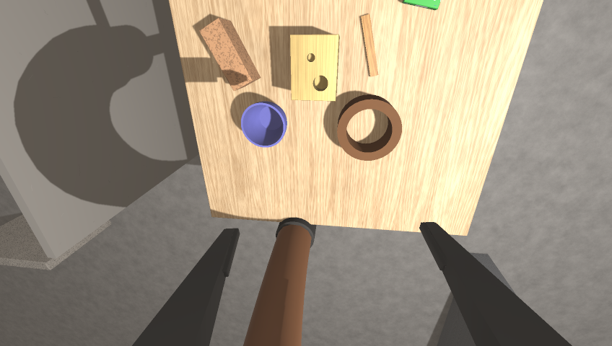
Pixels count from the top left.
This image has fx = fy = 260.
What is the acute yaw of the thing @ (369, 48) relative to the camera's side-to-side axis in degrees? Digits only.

75

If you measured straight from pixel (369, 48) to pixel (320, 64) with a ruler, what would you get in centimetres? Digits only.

10.7

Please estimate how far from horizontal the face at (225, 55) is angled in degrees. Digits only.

0

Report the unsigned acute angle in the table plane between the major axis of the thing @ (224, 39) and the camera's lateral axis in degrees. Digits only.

63

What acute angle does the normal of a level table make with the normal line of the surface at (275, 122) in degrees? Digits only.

0

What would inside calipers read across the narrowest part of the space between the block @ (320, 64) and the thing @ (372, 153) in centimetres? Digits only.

2.6

